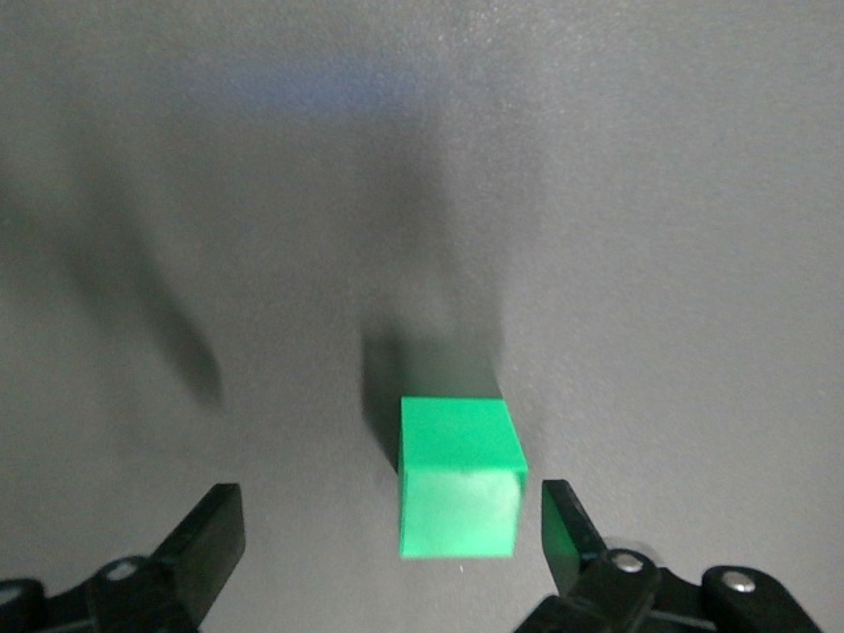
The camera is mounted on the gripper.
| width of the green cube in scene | 3.5 centimetres |
